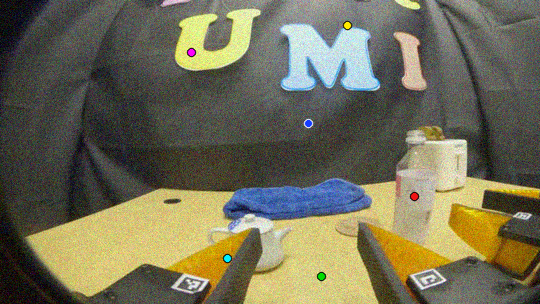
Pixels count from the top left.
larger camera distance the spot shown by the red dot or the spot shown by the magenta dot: spot shown by the magenta dot
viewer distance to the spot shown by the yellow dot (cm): 68.7
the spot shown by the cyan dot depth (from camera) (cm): 10.3
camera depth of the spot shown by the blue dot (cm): 71.5
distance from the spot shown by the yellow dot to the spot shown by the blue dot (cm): 53.2
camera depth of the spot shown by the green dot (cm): 22.7
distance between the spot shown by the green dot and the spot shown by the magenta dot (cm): 87.8
